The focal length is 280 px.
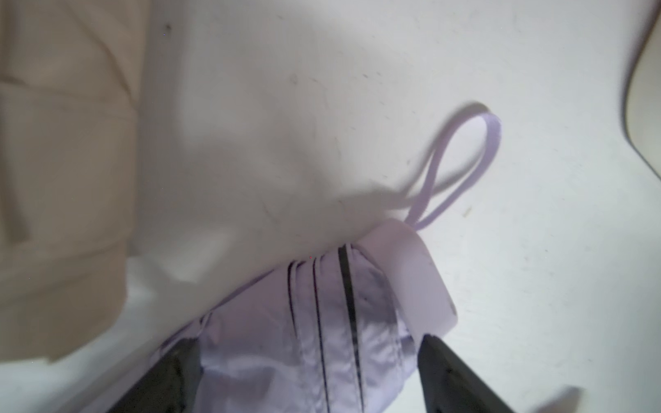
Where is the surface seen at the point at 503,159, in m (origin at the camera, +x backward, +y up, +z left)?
(-0.164, 0.025, -0.097)

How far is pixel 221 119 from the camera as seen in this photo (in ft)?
0.31

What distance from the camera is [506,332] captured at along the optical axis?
20.8 centimetres

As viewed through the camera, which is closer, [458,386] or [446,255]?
[458,386]

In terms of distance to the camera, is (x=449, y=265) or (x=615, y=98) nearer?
(x=449, y=265)

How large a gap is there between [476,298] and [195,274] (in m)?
0.17

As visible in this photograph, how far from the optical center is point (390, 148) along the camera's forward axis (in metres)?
0.13

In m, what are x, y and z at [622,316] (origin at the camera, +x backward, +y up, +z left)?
(-0.287, -0.096, -0.273)

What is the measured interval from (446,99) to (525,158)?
0.238 ft

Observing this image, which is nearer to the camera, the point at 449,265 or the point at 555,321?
the point at 449,265

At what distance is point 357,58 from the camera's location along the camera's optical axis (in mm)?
111

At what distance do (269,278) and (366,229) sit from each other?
0.164ft

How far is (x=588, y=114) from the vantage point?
18.9cm

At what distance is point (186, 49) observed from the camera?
85mm

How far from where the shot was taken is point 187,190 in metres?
0.10

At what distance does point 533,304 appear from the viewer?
0.703ft

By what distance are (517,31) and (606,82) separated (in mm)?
92

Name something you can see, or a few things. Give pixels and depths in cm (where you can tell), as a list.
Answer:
- folded lilac umbrella (304, 356)
- beige umbrella (19, 144): 4.3 cm
